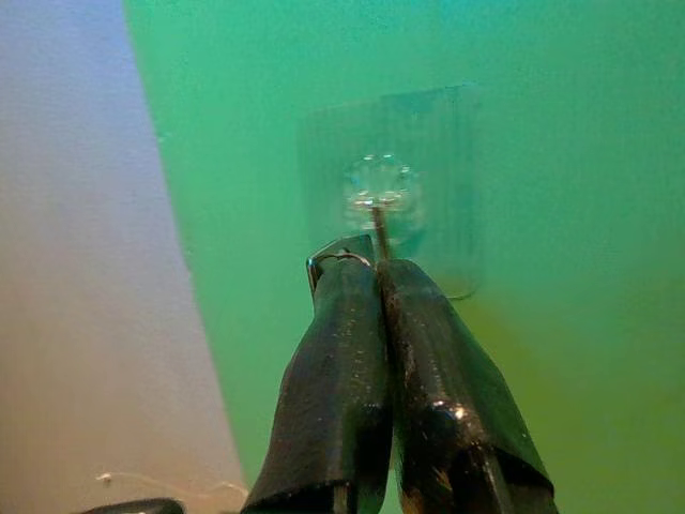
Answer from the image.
So how far away from us is point (532, 451) in this picture in cm?

Approx. 6.0 centimetres.

How far away does point (478, 371) sit from the point where this was shot in cm?

Approx. 6.4 centimetres.

Depth reading at point (608, 255) in cm?

Approx. 9.3 centimetres.

